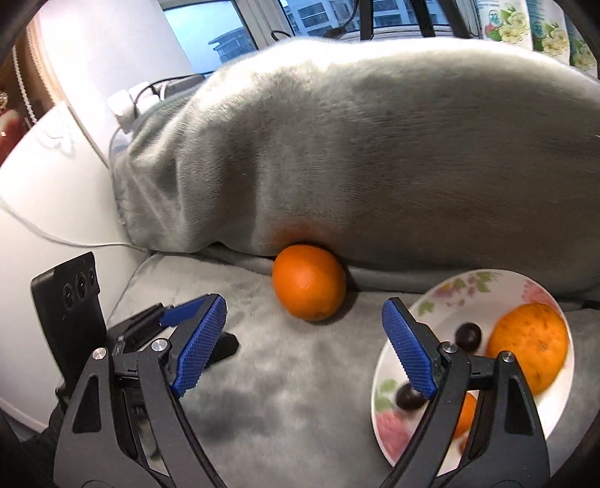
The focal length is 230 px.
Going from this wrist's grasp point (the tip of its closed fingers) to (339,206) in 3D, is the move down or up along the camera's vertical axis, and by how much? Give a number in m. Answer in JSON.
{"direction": "up", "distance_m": 0.054}

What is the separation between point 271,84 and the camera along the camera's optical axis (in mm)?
107

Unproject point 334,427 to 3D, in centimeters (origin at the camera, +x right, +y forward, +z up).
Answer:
(2.6, 13.8, -15.3)

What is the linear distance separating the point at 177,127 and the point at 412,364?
0.729 feet

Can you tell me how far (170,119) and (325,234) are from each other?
17.7 centimetres

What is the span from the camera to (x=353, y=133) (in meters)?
0.097

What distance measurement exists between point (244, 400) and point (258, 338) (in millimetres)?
68

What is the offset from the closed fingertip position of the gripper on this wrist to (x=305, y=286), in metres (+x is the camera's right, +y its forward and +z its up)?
(0.001, 0.052, -0.003)

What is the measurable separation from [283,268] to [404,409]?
0.492ft

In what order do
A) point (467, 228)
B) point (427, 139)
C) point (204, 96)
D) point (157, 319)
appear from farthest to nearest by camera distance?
point (157, 319) → point (204, 96) → point (467, 228) → point (427, 139)

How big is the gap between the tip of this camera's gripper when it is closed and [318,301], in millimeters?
53

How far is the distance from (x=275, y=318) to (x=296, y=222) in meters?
0.111

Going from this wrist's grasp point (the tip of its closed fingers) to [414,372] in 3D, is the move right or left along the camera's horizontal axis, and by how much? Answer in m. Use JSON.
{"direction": "right", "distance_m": 0.043}

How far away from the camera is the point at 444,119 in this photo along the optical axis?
0.077 m

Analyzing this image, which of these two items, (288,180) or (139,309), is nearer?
(288,180)

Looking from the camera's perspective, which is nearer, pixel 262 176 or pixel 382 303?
pixel 262 176

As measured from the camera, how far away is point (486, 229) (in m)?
0.109

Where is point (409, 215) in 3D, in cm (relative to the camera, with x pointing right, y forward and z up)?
(6.3, 12.4, 1.2)

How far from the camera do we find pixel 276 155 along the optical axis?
13.8cm

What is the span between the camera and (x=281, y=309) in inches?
9.13

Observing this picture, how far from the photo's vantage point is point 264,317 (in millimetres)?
232

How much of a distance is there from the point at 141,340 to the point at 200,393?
0.090 meters

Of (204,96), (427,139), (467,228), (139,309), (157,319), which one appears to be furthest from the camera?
(139,309)

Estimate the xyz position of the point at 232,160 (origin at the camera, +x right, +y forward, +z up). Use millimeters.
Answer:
(-50, 155, 55)

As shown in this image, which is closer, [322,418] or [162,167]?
[322,418]

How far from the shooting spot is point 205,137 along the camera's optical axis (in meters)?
0.147

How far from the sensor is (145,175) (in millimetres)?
202
